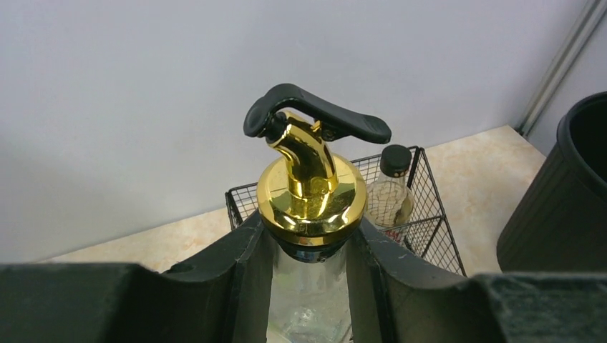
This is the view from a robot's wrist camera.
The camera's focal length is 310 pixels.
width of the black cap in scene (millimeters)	31
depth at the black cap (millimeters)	319
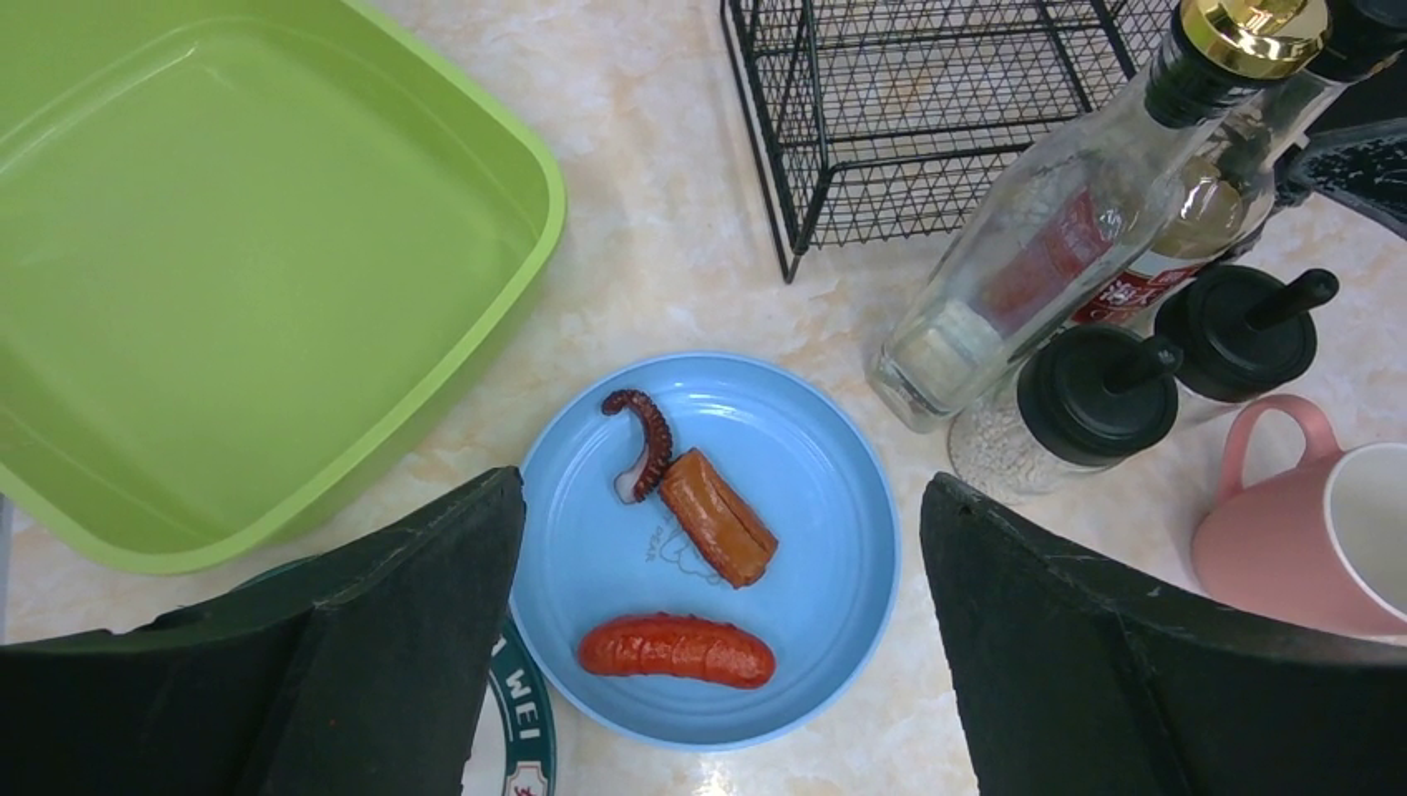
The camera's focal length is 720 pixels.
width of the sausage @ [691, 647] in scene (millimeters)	27
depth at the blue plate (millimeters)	373
